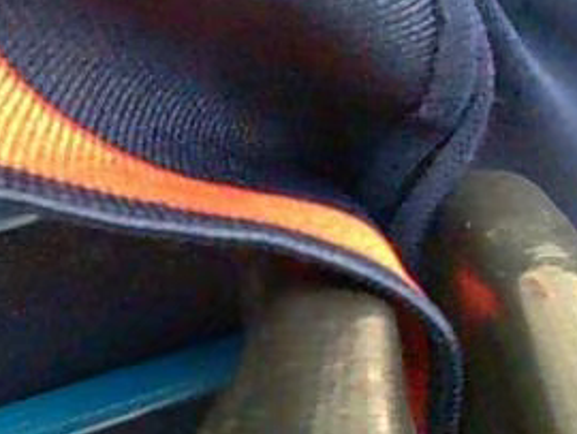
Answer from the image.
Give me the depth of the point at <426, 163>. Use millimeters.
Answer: 88 mm from the camera.
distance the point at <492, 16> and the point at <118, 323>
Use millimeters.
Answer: Estimated: 57 mm.
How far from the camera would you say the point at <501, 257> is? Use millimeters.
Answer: Around 77 mm.
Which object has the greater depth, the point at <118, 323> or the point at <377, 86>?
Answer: My answer is the point at <118, 323>.
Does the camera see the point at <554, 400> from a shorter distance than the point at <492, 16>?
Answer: yes
